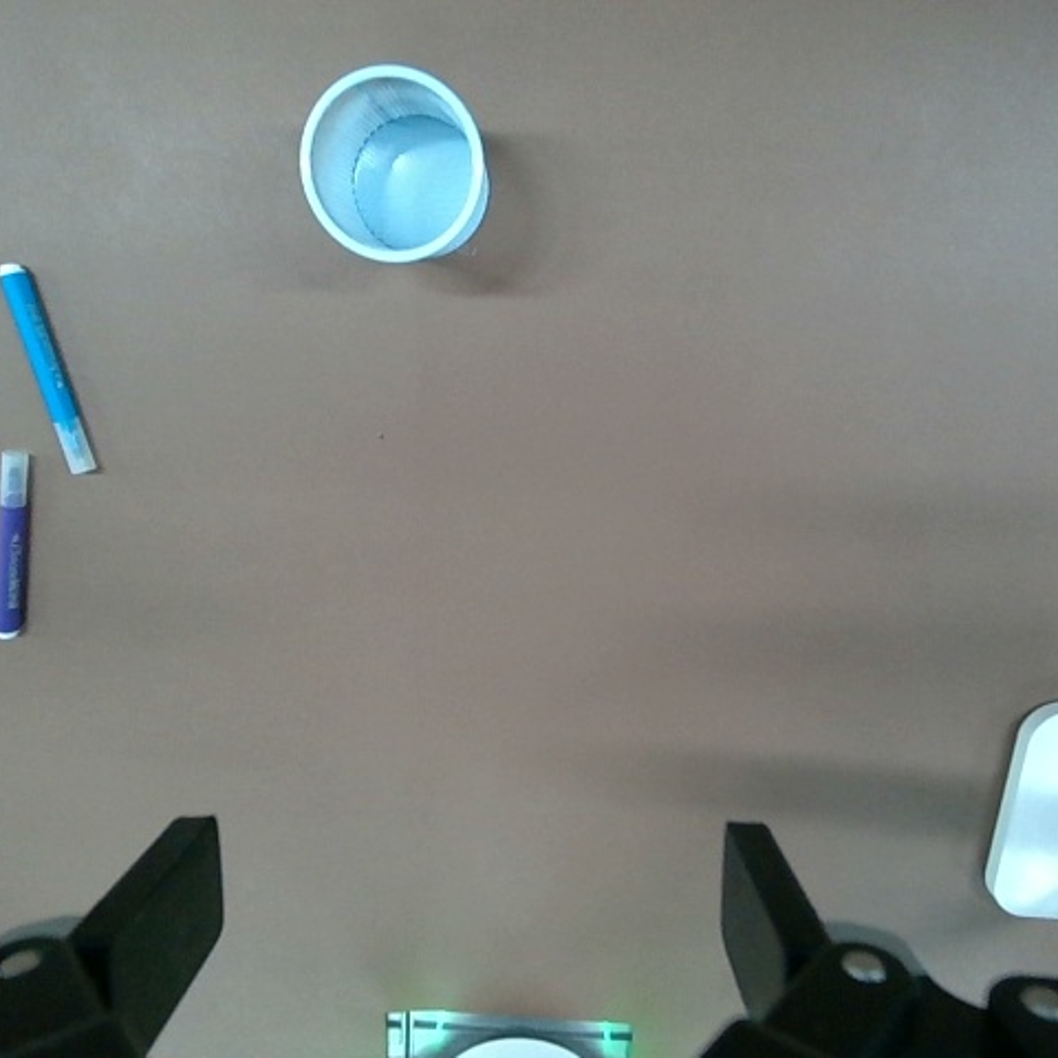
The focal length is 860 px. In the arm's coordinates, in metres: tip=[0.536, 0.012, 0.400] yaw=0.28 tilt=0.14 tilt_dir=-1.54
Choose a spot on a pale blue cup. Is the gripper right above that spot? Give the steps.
Pale blue cup: pixel (395, 166)
Where the gripper would land: (536, 473)
Error right in the picture ≈ -0.080 m
Error up in the picture ≈ 0.184 m
Picture right, in the arm's axes = (cos(yaw), sin(yaw)) = (cos(0.28), sin(0.28)) = (0.961, 0.276)
Picture up, in the arm's axes = (-sin(yaw), cos(yaw)) = (-0.276, 0.961)
Move = error right × picture right + error up × picture up = -0.080 × (0.961, 0.276) + 0.184 × (-0.276, 0.961) = (-0.128, 0.155) m
Goal = tip + move = (0.536, 0.012) + (-0.128, 0.155) = (0.408, 0.167) m
Distance to move = √((-0.128)² + 0.155²) = 0.201 m
Lined up (within 0.02 m)? 0.201 ≥ 0.02, so no
